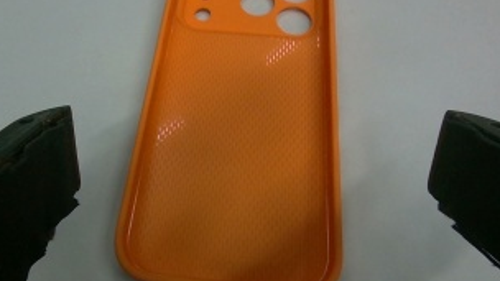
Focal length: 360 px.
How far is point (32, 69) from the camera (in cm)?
16.0
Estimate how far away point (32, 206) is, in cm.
6.9
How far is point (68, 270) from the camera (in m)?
0.122
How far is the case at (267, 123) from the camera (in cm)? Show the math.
Physical size ≈ 7.7 cm
Edges: (140, 115), (338, 128)
Apparent size = √((338 - 140)² + (128 - 115)²) = 198 px
Depth = focal length × physical size / apparent size = 360 × 7.7 / 198 = 14.0 cm
